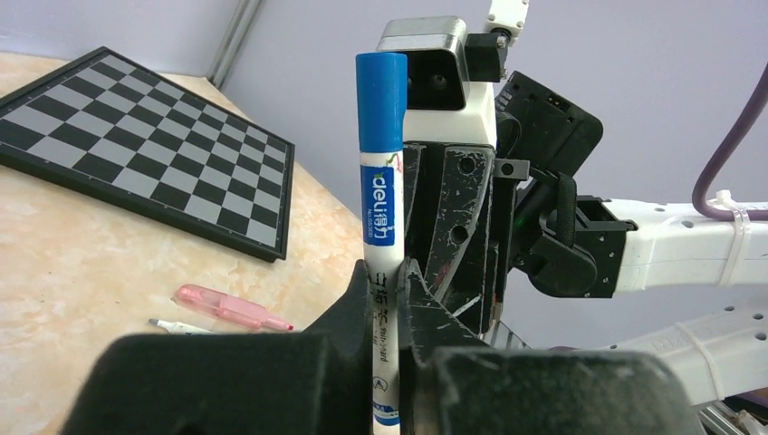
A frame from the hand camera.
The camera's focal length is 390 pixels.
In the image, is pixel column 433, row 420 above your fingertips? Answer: no
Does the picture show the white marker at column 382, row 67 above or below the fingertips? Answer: above
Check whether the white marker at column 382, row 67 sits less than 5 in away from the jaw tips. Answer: yes
